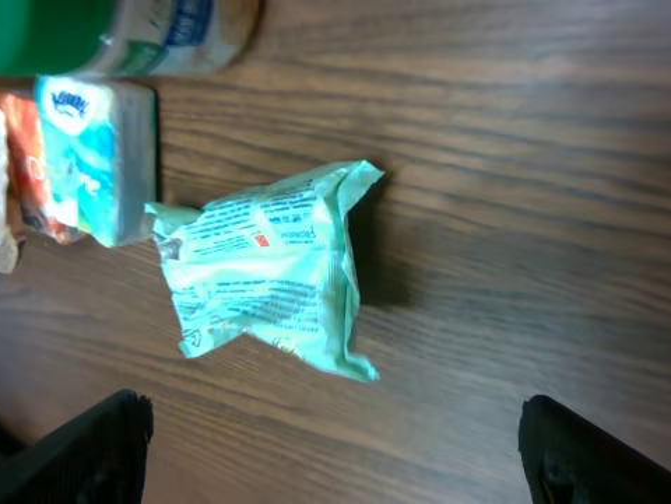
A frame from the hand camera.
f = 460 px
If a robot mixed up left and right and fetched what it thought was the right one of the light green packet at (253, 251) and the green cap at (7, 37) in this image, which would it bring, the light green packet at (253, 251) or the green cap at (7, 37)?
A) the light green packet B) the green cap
B
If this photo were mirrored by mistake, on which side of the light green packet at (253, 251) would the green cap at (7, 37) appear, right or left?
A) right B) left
A
